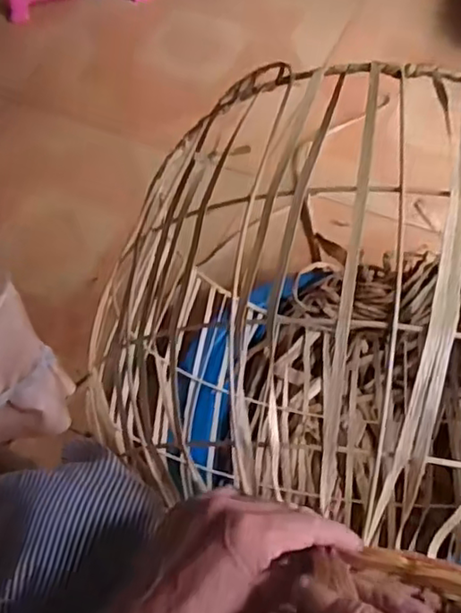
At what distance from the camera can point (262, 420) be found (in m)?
0.905

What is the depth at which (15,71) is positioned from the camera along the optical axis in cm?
135.4

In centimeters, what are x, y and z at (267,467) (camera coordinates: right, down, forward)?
(5.2, 23.3, 87.2)

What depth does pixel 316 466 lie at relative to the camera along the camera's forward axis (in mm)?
867

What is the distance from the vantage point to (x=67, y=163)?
1.291 metres

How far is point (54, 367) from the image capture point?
26.35 inches

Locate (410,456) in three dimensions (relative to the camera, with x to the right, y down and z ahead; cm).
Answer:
(11.1, 9.4, 37.9)

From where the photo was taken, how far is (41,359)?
0.654 meters

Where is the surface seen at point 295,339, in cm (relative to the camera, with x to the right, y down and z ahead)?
(9.9, 5.3, 94.1)

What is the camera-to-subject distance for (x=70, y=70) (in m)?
1.372

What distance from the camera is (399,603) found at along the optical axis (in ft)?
1.050

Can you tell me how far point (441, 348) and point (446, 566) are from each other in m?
0.134

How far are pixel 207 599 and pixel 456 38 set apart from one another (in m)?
1.365

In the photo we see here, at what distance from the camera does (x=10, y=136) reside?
1.293 meters
